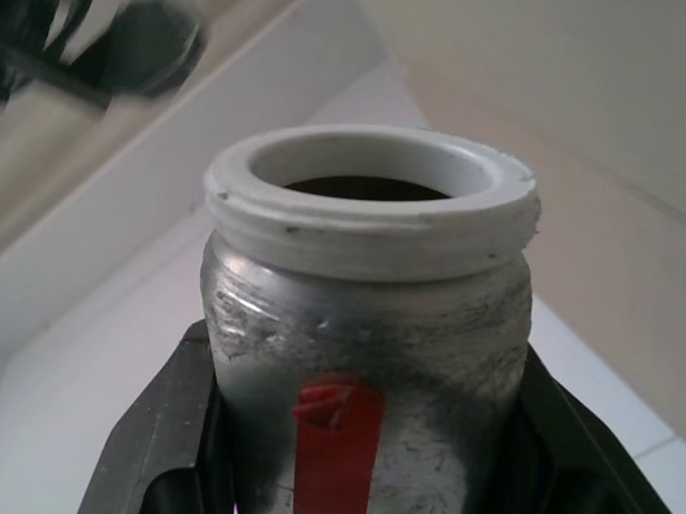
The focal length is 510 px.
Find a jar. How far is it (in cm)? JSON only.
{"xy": [364, 373], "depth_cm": 5.7}
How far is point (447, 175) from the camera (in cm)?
6.7
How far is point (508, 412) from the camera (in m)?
0.068
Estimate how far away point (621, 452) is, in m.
0.063
